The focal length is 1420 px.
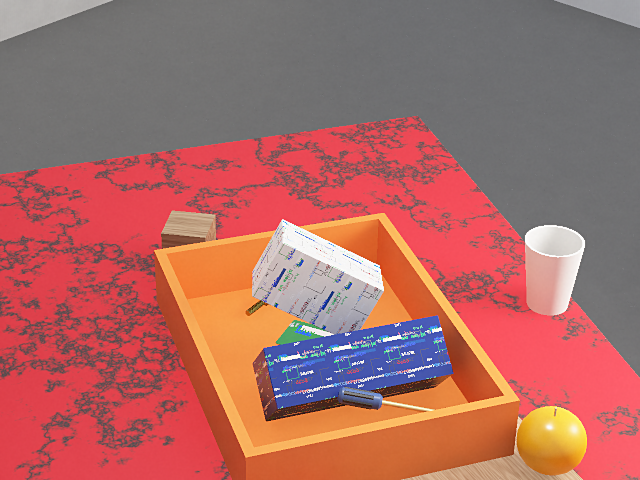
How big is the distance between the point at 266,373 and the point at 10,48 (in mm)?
3203

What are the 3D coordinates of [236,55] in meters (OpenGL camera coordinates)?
(-0.264, 0.583, -4.482)

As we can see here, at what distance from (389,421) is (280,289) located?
21.3 cm

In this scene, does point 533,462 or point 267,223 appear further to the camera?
point 267,223

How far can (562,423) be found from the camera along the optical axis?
4.834 feet

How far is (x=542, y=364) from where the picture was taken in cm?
167.0

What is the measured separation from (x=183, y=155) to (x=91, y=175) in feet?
0.464

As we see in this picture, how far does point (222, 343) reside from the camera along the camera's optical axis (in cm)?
168.8

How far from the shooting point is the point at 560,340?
5.613 ft

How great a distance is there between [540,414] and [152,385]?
44.5 cm

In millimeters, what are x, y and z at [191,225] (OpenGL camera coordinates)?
(-164, 19, -1811)

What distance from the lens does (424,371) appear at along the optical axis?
155.4 cm

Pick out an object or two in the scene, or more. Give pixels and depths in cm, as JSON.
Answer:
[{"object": "box", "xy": [316, 280], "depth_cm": 157.7}]

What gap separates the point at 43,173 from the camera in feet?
6.673

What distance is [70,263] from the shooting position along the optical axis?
72.29 inches

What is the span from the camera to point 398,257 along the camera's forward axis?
1.749m

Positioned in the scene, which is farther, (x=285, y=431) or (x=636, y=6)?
(x=636, y=6)
